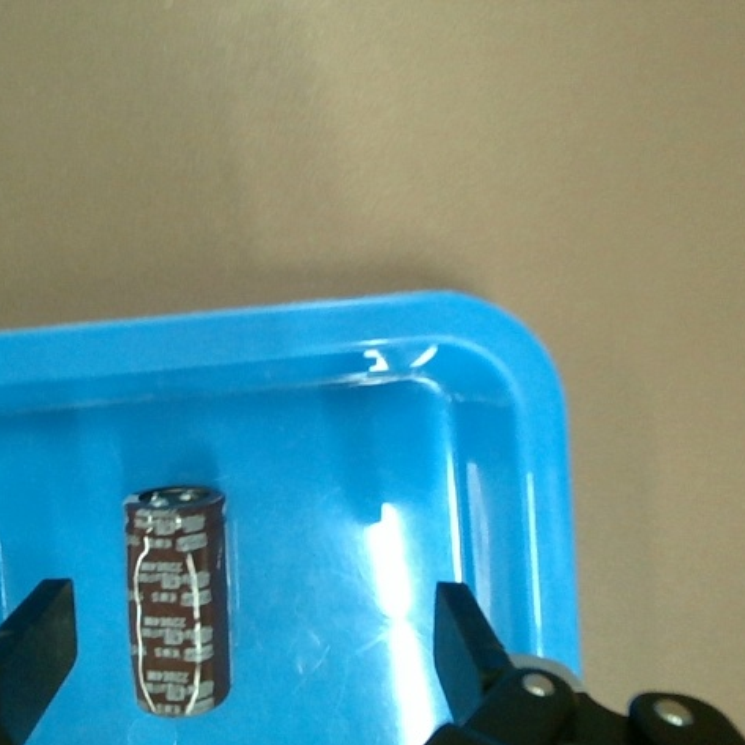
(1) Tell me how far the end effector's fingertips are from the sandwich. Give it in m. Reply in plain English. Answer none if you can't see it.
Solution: none
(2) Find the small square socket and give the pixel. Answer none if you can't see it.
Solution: none
